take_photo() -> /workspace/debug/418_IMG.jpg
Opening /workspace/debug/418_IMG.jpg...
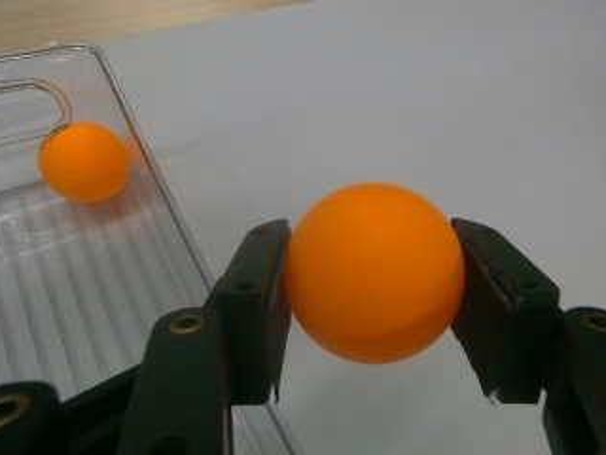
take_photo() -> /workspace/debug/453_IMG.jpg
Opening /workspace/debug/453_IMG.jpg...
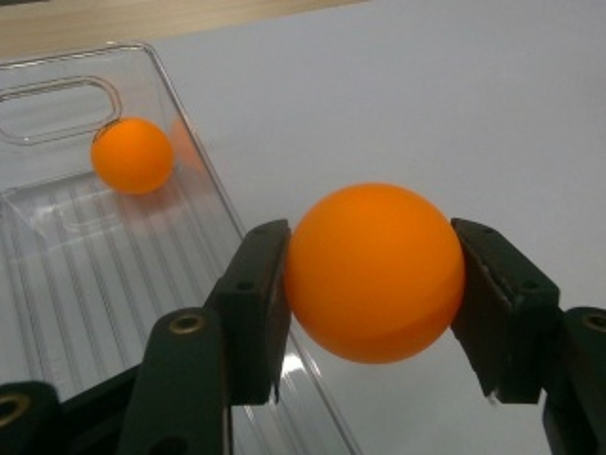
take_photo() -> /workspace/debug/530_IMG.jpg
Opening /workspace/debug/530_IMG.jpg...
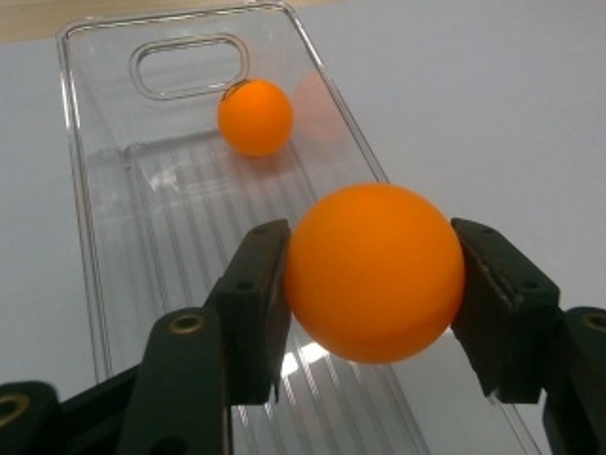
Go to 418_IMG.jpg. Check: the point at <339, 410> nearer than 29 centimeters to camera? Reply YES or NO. YES
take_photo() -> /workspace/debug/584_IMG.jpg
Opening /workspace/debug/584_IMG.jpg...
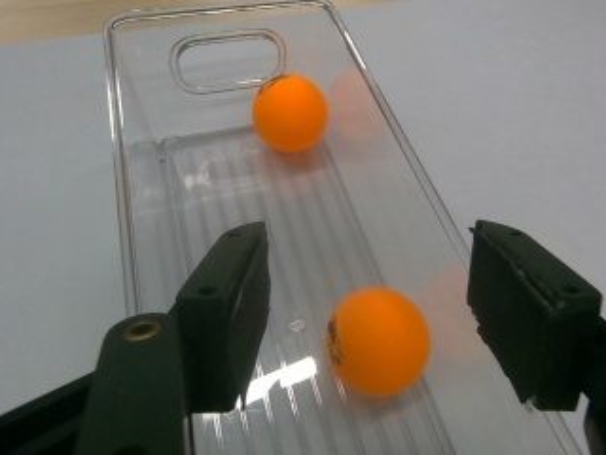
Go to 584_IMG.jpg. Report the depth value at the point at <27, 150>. About 23 centimeters.
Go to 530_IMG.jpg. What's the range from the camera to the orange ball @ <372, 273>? It's 7 centimeters away.
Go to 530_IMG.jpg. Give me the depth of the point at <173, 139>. Close to 24 centimeters.
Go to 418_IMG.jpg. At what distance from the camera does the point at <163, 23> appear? Roughly 35 centimeters.
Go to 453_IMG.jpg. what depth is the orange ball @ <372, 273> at Close to 7 centimeters.
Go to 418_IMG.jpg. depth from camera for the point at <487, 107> It's about 32 centimeters away.
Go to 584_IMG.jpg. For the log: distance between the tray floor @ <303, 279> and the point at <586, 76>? About 26 centimeters, straight-line.
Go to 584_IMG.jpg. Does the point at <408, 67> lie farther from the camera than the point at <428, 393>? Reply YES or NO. YES
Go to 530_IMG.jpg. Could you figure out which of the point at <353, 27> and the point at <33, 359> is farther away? That's the point at <353, 27>.
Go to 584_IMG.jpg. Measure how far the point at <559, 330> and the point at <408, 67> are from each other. Approximately 26 centimeters.
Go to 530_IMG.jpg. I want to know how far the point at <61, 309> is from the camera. Roughly 19 centimeters from the viewpoint.
